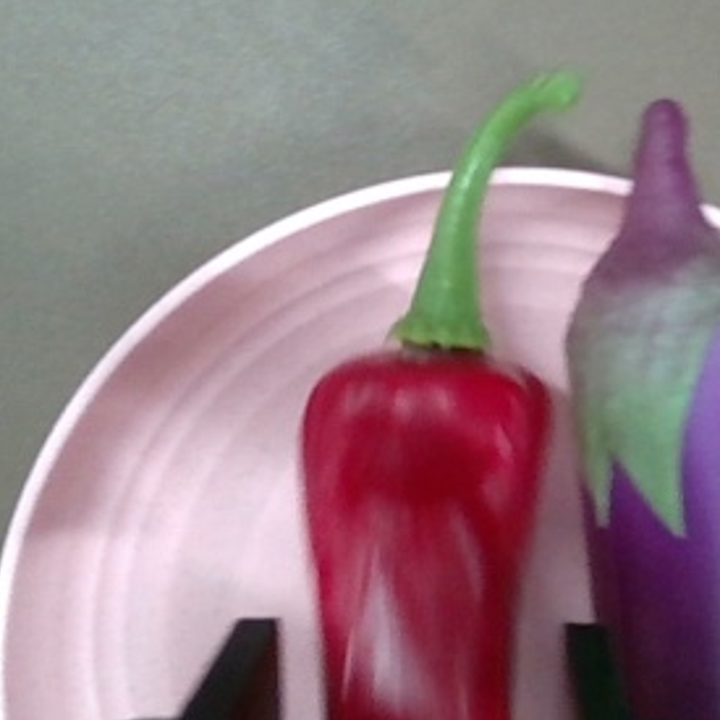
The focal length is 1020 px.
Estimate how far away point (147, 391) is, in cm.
19.4
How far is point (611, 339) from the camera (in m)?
0.175
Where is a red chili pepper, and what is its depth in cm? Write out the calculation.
Position in the image: (425, 441)
Opposite edges: (308, 502), (533, 516)
Size in the image = √((533 - 308)² + (516 - 502)²) = 225 px
Actual size ≈ 3.7 cm
Distance from the camera = focal length · actual size / size in the image = 1020 · 3.7 / 225 = 16.8 cm
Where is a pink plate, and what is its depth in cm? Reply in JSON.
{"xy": [155, 532], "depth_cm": 20.4}
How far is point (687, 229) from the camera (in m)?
0.180
